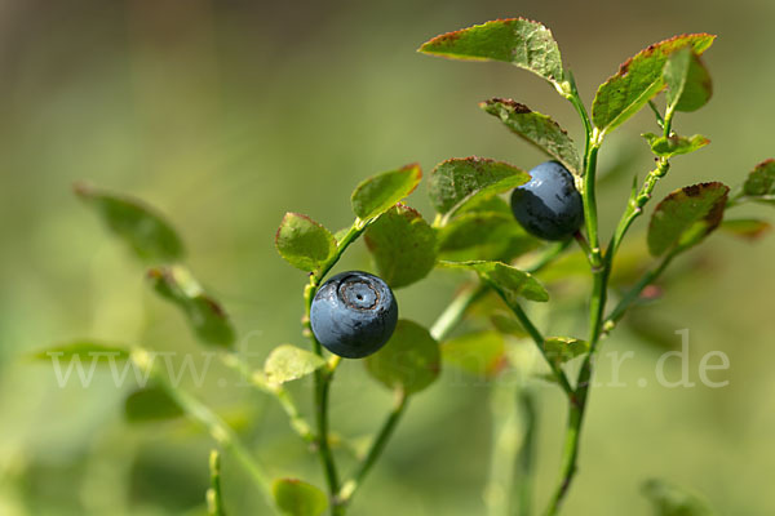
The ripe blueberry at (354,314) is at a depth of 10.2 centimetres.
